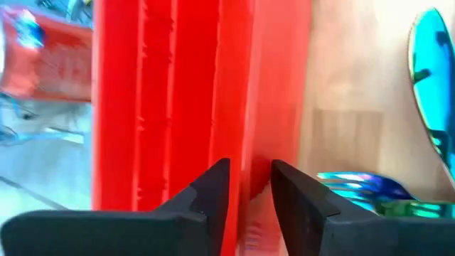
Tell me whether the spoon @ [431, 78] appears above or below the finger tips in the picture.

In the picture, the spoon @ [431, 78] is above the finger tips.

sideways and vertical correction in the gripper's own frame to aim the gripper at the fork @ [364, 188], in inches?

To line the gripper up with the fork @ [364, 188] in its own frame, it should move 3.1 in to the right and 1.2 in down.

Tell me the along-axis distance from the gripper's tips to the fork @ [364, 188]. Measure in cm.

About 3.1 cm.

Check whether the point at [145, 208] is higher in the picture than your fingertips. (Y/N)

N.

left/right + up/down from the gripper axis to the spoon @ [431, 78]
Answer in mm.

Go 93 mm to the right and 40 mm up.

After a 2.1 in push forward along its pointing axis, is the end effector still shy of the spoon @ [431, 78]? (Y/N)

N

